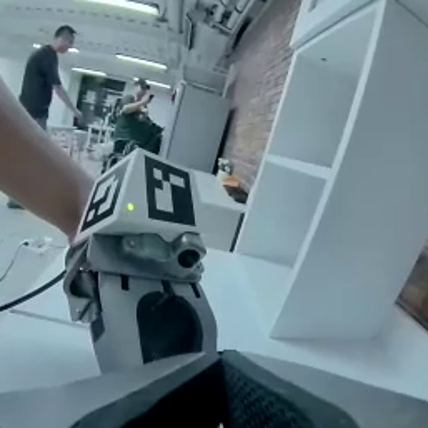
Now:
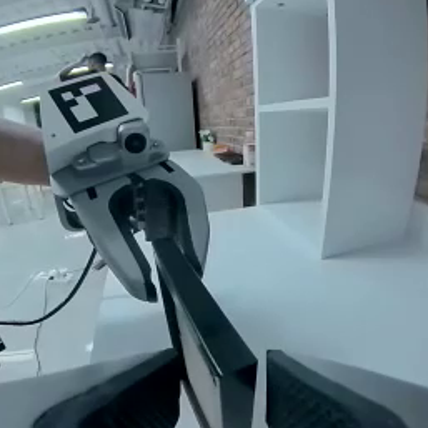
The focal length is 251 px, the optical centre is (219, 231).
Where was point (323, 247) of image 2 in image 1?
[276, 324]
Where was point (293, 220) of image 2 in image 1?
[259, 282]
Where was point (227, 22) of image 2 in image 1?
[279, 65]
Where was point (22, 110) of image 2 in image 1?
[69, 77]
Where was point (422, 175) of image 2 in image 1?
[412, 280]
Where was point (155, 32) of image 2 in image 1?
[215, 52]
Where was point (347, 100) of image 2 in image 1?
[351, 177]
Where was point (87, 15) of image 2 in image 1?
[158, 13]
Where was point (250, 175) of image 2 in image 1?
[242, 218]
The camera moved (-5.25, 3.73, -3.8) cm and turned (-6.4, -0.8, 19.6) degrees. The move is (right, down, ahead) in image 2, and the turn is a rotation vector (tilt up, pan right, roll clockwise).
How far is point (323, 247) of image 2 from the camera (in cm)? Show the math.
In image 1: (276, 324)
Lens distortion: too large to triangulate
Estimated depth ≈ 41.1 cm
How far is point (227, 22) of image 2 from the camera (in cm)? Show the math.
In image 1: (279, 65)
Lens distortion: too large to triangulate
Estimated depth ≈ 133.8 cm
